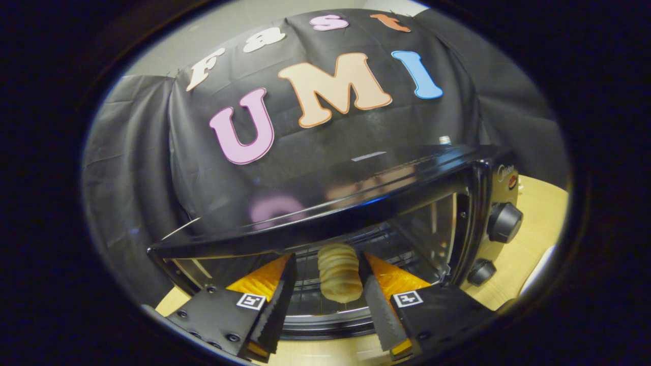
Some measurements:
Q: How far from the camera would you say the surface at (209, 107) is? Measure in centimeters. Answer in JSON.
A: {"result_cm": 50.9}
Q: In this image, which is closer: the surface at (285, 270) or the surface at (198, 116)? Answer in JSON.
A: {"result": "surface at (285, 270)"}
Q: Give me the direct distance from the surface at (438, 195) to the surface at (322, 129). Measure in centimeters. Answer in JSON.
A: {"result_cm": 51.5}
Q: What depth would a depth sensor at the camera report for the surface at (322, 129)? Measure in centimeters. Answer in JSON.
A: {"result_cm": 52.3}
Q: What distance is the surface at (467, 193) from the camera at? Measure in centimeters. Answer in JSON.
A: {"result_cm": 7.9}
